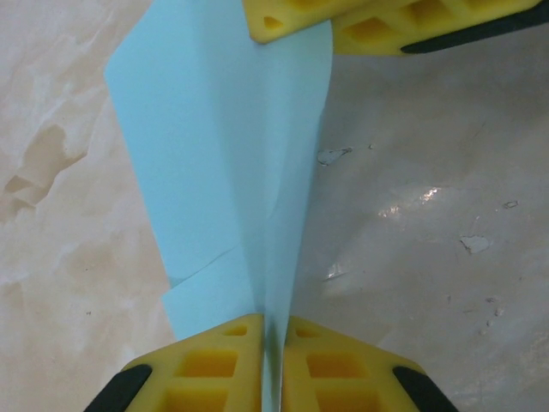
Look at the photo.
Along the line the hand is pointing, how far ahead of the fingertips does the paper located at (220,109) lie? about 6.3 cm
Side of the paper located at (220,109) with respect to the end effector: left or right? left
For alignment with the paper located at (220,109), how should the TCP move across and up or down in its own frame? left 2.0 cm, up 4.9 cm
